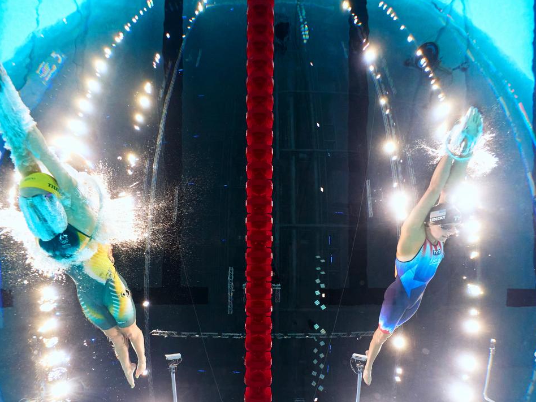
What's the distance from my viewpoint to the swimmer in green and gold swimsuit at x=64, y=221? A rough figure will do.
1.9 m
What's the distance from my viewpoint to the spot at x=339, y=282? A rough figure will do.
1.9 m
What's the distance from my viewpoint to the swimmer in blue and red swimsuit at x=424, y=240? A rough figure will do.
2.0 m
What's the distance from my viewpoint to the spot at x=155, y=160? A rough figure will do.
1.9 m
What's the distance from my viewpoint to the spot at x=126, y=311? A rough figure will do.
1.9 m
